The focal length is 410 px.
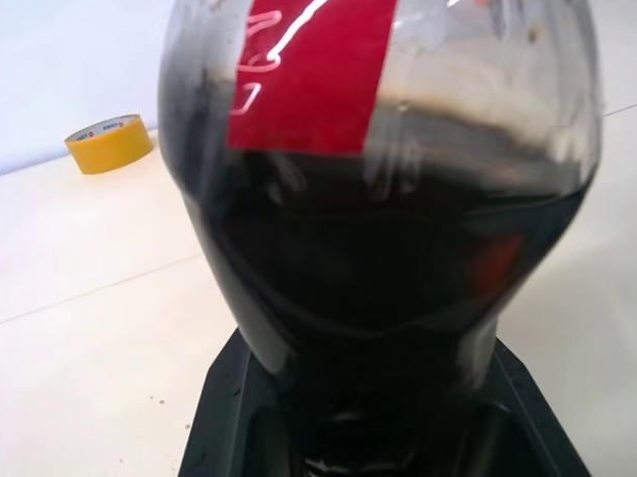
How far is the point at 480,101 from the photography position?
117 mm

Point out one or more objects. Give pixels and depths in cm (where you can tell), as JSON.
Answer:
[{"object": "red label", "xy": [311, 65], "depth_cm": 7.7}, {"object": "drink", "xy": [388, 272]}]

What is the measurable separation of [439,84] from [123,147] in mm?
423

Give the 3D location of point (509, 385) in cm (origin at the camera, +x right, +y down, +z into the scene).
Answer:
(3.3, 2.6, 6.8)

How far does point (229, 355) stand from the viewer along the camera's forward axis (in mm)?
74

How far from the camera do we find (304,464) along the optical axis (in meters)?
0.07

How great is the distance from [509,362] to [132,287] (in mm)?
220

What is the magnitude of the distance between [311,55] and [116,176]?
409mm

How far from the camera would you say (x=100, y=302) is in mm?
230

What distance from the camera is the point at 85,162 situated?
438 mm

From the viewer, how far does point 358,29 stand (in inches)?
3.40

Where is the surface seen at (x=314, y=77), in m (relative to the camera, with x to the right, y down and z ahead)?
(-0.001, -0.031, 0.076)

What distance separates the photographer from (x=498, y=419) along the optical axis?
64 mm

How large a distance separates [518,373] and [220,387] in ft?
0.17

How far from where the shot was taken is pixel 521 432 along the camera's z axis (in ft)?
0.20
